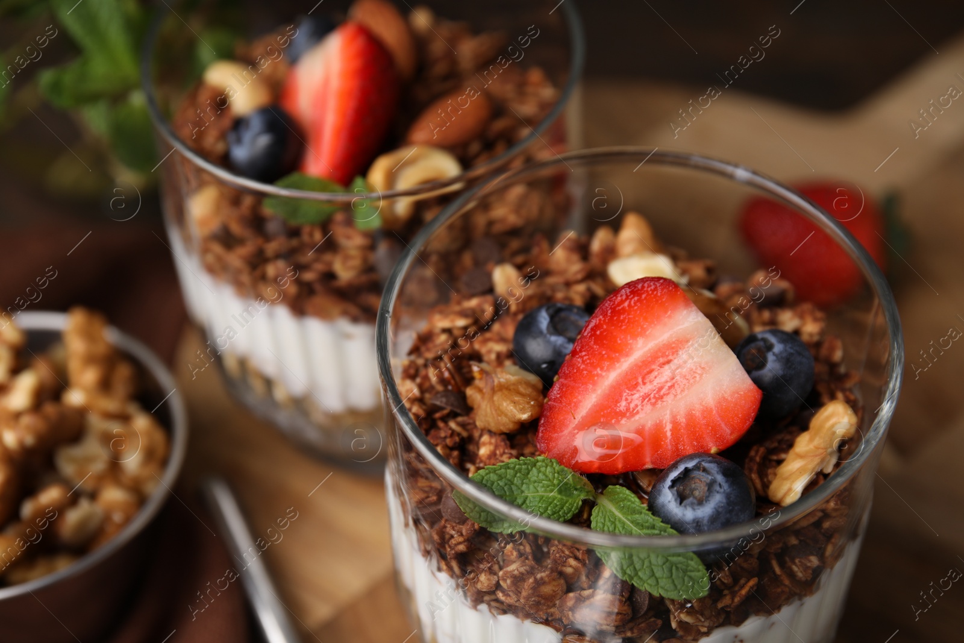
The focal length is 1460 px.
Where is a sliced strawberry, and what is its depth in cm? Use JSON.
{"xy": [645, 387], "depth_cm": 21.6}
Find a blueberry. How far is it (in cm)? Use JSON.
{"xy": [702, 495], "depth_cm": 20.4}
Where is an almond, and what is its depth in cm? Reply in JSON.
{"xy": [452, 120], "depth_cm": 27.6}
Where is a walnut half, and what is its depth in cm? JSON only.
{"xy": [813, 451], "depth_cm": 21.3}
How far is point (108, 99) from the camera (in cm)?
32.5
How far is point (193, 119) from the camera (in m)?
0.29
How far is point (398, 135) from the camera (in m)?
0.29
